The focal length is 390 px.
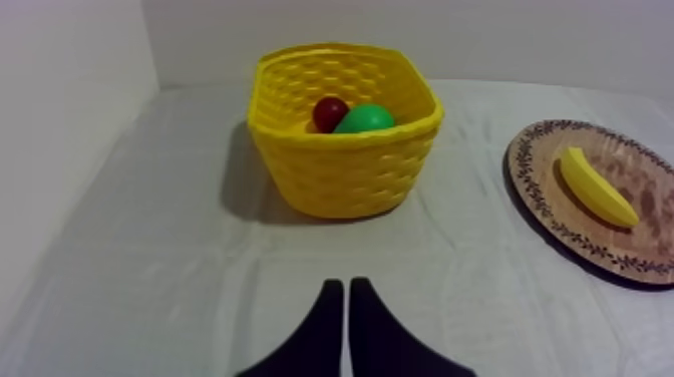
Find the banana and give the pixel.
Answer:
(597, 189)

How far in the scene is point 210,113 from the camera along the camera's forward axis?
23.27 inches

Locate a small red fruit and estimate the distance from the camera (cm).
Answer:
(329, 111), 48.1 cm

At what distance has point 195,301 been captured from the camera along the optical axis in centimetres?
32.0

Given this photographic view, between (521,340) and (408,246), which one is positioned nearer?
(521,340)

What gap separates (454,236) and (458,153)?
0.464ft

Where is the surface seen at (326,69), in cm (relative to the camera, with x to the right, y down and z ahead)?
(-1.4, -16.6, 51.0)

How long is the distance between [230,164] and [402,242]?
24.1cm

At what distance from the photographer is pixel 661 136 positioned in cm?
50.3

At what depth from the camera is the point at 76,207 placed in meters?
0.43

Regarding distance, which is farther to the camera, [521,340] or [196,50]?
[196,50]

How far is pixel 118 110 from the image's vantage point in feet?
1.79

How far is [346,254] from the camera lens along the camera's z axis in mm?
360

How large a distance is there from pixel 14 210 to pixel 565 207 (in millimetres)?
617

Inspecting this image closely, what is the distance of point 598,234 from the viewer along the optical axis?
346 millimetres

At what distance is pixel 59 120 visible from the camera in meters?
0.40

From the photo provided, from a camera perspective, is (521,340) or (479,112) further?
(479,112)

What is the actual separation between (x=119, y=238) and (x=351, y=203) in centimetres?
26.3

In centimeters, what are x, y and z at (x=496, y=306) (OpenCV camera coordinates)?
(13.6, 9.7, 29.8)

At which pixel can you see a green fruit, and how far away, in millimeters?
(363, 119), 420 millimeters

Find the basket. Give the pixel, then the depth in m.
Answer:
(341, 170), 0.335 m
